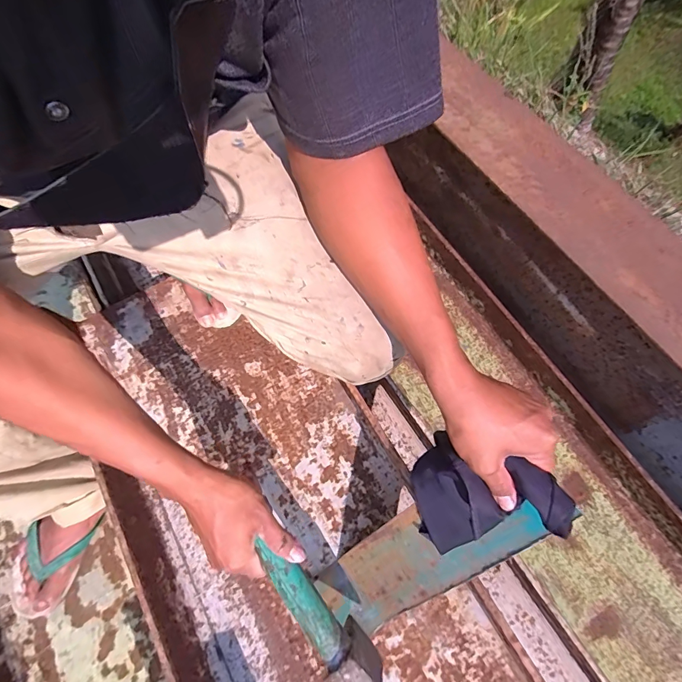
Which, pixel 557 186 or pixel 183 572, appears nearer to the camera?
pixel 183 572

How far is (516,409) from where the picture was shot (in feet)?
1.110

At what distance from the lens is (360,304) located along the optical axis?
1.299 ft

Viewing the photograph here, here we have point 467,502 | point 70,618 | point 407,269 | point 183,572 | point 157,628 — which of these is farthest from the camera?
point 70,618

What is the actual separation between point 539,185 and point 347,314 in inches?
17.65

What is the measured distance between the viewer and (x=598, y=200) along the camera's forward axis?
0.627 metres

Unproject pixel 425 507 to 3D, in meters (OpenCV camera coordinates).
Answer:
(0.090, 0.175, 0.419)

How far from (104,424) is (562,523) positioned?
40.4 cm

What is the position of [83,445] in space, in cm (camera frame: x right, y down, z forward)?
(-22.8, 9.2, 35.3)

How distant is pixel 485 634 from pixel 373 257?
1.557ft

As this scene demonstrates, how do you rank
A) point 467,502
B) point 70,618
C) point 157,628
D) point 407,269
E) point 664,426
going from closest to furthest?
point 407,269 → point 467,502 → point 157,628 → point 70,618 → point 664,426

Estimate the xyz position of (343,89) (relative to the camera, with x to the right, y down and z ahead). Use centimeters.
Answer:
(0.1, -17.4, 27.2)

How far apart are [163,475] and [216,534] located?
78 millimetres

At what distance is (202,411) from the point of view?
0.615 m

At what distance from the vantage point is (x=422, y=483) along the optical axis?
41.5cm

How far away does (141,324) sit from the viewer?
0.672m

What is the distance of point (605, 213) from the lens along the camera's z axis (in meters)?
0.614

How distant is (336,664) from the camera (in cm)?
37.8

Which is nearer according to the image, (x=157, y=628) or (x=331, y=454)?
(x=157, y=628)

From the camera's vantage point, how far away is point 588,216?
607 mm

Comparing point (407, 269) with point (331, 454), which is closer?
point (407, 269)

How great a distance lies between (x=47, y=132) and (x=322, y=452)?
1.554 ft

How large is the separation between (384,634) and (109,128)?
1.930 ft
